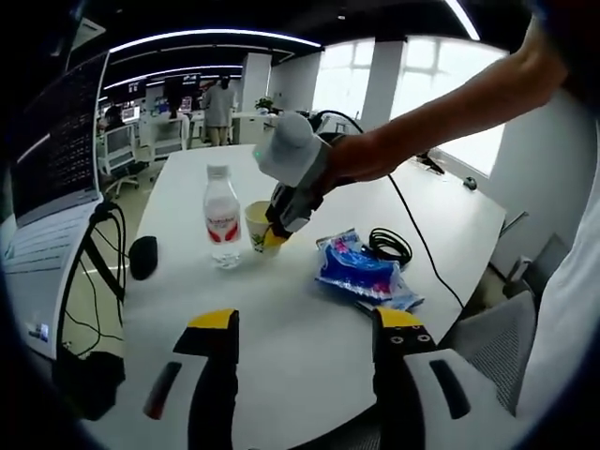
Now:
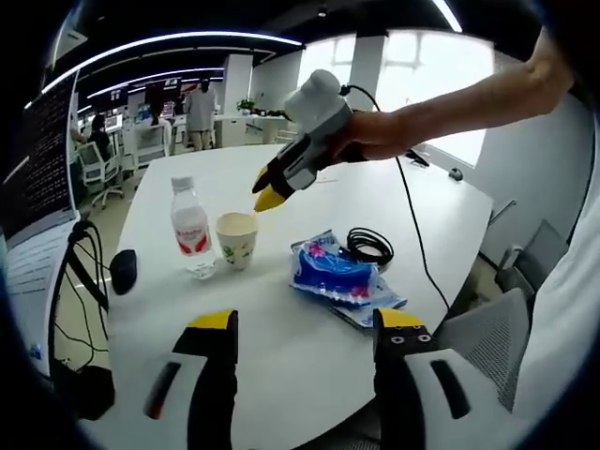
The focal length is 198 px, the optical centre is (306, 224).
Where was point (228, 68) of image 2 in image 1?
[246, 67]
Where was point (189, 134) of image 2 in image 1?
[207, 130]
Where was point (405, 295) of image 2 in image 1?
[422, 294]
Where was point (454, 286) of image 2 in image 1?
[466, 290]
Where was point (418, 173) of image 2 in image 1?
[434, 181]
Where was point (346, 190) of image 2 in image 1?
[366, 193]
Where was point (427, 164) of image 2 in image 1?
[443, 172]
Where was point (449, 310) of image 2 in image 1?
[463, 310]
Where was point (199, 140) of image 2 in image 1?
[216, 136]
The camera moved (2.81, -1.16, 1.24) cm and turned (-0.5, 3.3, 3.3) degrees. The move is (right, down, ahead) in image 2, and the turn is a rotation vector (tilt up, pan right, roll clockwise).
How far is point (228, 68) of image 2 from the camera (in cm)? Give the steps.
Match in image 1: (246, 67)
Lens distortion: too large to triangulate
Depth ≈ 403.7 cm
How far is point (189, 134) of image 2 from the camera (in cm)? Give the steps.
Match in image 1: (207, 130)
Lens distortion: too large to triangulate
Depth ≈ 232.5 cm
